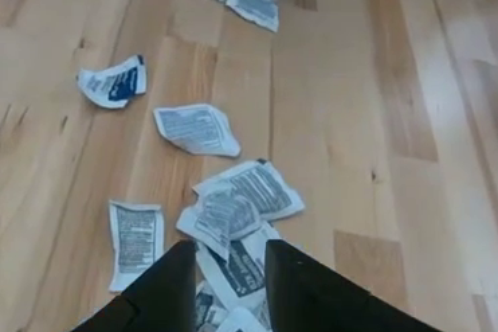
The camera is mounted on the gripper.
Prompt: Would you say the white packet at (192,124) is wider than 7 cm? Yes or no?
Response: No.

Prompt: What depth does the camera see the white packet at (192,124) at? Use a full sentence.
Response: In this image, the depth of the white packet at (192,124) is roughly 29.0 cm.

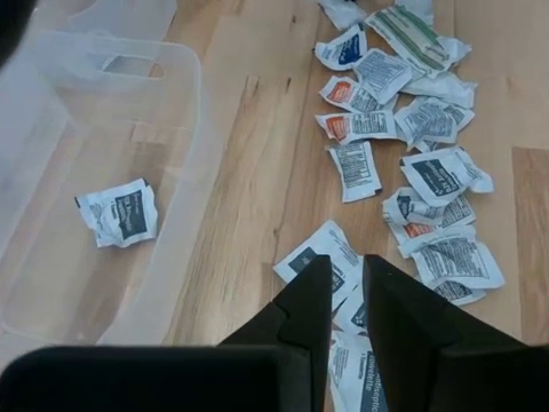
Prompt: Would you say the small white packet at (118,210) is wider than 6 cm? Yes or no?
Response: No.

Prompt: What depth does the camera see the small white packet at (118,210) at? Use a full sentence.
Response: In this image, the depth of the small white packet at (118,210) is roughly 26.8 cm.

